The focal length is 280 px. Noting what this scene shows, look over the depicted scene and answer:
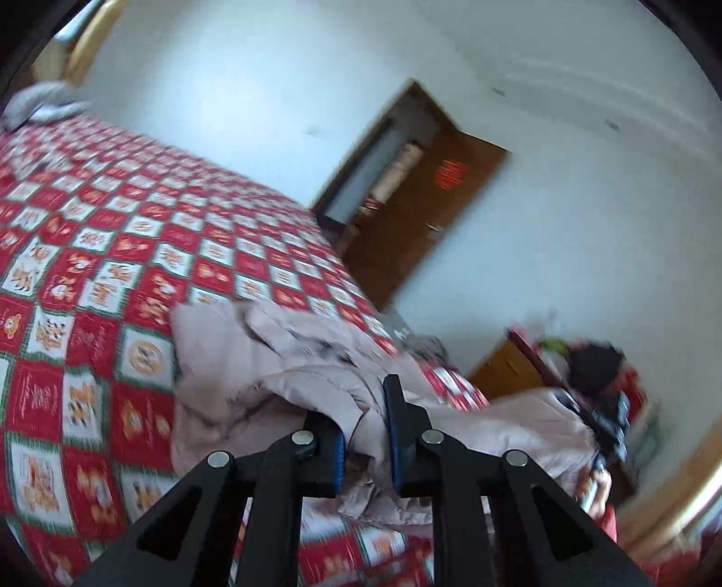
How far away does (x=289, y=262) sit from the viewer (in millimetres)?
758

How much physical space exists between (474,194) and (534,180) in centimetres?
58.4

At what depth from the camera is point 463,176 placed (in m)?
2.24

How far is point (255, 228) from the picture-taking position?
0.81 meters

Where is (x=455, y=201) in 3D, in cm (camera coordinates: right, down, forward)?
(81.9, -100.2, 226.2)

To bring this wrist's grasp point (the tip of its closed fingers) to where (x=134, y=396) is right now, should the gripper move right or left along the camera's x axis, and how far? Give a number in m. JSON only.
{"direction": "left", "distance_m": 0.258}

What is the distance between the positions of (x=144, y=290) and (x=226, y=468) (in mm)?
427

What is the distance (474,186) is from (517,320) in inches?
48.02

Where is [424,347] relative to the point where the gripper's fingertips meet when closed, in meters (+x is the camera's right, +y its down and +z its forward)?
(0.511, 0.243, 2.162)

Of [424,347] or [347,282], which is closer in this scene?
[347,282]

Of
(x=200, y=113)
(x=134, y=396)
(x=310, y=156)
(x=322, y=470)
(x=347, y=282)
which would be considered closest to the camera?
(x=322, y=470)

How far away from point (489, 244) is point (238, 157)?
213.1cm

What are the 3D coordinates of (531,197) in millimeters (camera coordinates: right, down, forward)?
(1416, -978, 1897)

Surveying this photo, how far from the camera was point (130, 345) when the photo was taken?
0.850 feet

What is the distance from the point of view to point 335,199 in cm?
359.0

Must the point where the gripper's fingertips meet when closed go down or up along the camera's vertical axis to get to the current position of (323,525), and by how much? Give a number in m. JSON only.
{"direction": "down", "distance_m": 0.199}

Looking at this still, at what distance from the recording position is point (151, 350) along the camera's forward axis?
0.28 m

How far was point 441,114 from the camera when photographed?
2237 mm

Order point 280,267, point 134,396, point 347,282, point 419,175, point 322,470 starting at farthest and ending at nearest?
point 419,175 > point 347,282 > point 280,267 > point 134,396 > point 322,470

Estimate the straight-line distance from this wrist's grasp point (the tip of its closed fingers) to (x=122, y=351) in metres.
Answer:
0.31

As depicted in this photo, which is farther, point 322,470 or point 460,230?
point 460,230

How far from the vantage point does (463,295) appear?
2229mm

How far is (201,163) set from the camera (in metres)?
1.03

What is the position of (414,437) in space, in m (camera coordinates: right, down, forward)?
(0.016, 0.039, 0.082)

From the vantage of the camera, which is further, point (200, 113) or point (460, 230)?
point (460, 230)

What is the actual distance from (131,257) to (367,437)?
0.52 meters

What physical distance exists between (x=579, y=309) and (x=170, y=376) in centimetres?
214.2
